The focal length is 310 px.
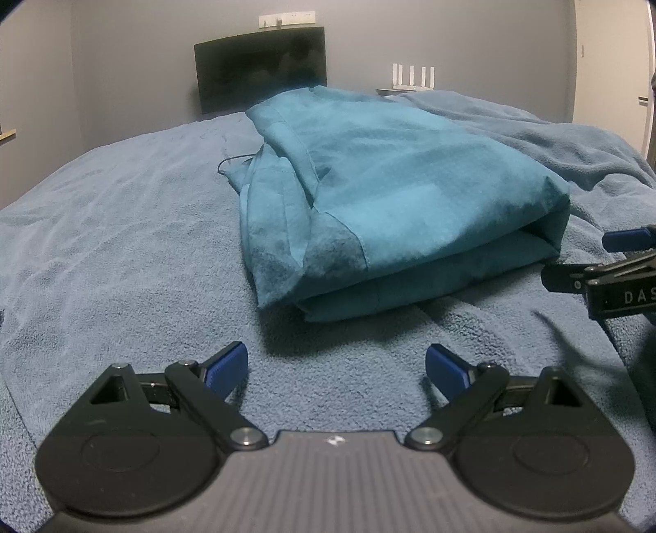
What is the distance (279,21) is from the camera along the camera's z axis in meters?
1.40

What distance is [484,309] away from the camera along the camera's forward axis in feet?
0.71

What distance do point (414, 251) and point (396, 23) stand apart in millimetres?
2028

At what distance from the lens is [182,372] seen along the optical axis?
0.09 m

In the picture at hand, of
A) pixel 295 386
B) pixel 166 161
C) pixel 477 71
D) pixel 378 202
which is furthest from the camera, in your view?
pixel 477 71

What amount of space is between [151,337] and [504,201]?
0.28 metres

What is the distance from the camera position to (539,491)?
3.6 centimetres

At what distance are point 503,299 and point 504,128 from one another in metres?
0.60

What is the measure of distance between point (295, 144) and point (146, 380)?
10.74 inches

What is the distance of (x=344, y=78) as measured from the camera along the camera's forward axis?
162.5 centimetres

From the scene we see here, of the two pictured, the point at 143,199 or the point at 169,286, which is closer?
the point at 169,286

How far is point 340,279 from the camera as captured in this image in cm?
17.6

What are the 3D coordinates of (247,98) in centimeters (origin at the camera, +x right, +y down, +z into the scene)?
(-50.3, -103.0, 154.6)

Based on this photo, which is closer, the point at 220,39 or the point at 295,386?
the point at 295,386

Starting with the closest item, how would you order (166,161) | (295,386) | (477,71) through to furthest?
(295,386), (166,161), (477,71)

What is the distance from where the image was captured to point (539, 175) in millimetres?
219

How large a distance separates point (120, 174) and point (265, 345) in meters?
0.55

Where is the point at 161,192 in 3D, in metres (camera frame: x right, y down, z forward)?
(-0.234, -0.111, 0.365)

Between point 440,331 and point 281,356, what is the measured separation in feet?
0.35

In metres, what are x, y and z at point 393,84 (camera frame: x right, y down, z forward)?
(0.383, -1.198, 1.655)

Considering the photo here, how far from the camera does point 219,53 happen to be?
1342 mm

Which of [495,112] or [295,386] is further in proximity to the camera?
[495,112]

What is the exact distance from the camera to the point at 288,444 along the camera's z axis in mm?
59
